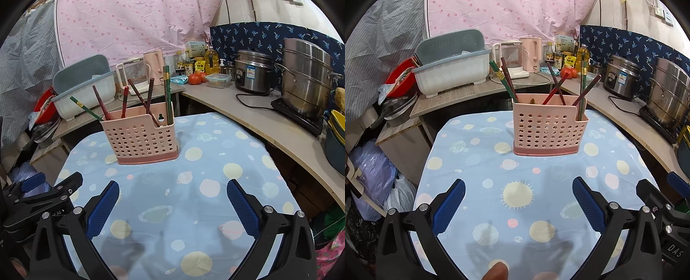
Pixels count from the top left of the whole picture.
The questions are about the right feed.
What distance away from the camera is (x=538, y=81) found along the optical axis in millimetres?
658

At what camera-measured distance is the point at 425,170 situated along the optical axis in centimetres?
28.8

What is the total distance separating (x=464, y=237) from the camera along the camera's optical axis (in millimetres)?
186

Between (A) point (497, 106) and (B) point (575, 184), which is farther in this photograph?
(A) point (497, 106)

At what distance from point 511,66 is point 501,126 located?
43.9 cm

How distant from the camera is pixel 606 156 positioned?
13.13 inches

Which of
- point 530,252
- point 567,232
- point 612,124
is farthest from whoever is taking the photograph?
point 612,124

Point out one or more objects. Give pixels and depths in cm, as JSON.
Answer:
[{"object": "light-blue planet-print tablecloth", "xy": [478, 155], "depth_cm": 35.1}, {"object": "perforated pink plastic utensil holder", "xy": [549, 131], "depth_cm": 29.9}]

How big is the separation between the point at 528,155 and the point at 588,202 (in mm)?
273

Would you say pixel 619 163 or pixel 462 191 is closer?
pixel 462 191

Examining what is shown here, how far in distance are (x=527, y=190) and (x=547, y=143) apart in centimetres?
12.4

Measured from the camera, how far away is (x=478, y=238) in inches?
7.44

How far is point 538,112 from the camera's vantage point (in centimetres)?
26.8

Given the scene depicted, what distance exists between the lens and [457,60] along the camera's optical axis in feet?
1.574

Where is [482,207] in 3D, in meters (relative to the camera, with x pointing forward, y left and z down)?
(0.240, 0.073, 0.138)

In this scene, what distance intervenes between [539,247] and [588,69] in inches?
45.72

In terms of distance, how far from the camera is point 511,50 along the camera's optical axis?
0.806 m

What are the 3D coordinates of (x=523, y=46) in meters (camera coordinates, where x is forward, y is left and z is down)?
(0.673, -0.033, -0.574)
